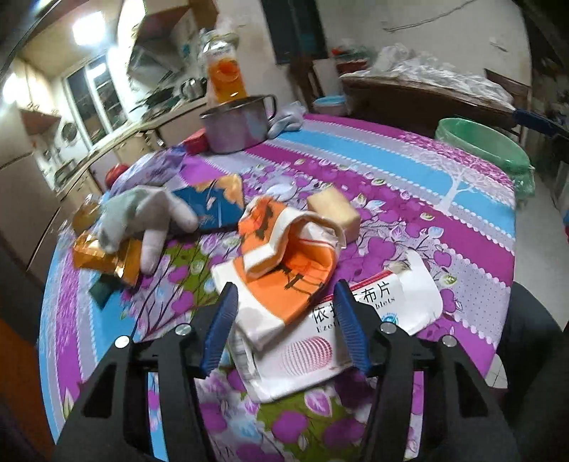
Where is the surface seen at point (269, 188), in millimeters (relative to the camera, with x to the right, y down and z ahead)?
(-22, -58, 269)

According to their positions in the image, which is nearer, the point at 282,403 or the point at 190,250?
the point at 282,403

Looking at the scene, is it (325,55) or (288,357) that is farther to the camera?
(325,55)

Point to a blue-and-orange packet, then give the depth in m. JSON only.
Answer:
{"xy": [217, 202], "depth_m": 0.222}

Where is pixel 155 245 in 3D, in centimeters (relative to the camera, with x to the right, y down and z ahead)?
(-14.3, 1.2, 20.8)

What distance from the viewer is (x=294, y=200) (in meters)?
0.243

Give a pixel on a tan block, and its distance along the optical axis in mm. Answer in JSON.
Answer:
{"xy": [332, 210], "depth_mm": 175}

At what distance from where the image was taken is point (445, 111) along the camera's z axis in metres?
0.575

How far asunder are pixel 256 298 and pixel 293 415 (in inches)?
3.06

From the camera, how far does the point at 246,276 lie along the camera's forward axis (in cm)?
13.9

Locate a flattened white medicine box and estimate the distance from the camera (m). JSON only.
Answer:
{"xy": [320, 341], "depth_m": 0.109}

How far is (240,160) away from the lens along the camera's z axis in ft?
1.168

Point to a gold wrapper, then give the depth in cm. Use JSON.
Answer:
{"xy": [103, 259], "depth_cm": 16.5}

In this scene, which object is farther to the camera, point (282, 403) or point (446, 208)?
point (446, 208)

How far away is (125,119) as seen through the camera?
2.248 metres

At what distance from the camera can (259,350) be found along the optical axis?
10.8cm

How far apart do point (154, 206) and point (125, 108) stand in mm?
3456

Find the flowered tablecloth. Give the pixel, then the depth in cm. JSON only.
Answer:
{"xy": [408, 198], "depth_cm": 20.9}

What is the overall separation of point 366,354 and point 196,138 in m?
0.484

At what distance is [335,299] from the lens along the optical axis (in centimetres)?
11.2

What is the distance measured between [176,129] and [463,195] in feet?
5.367

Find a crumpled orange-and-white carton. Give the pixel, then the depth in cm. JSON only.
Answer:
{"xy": [284, 263], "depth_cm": 14.0}

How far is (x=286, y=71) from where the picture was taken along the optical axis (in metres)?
1.358
